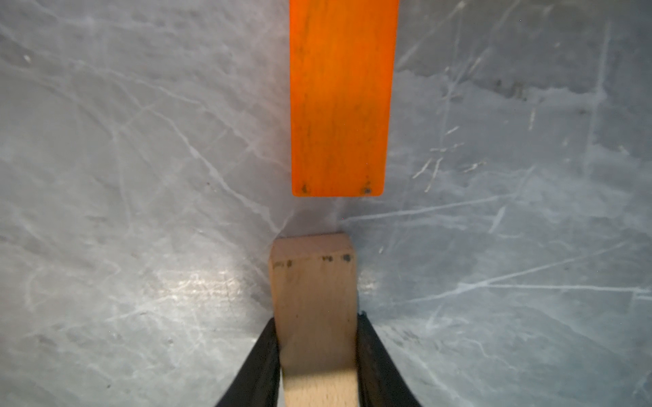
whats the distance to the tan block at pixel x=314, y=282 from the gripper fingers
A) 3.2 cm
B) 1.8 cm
A
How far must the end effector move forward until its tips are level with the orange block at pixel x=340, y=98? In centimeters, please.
0.7 cm.
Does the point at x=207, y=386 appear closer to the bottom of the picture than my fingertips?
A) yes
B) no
A
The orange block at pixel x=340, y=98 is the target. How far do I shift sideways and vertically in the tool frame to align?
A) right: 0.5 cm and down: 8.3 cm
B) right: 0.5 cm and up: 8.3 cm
B
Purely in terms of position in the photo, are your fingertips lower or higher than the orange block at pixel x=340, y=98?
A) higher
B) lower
B
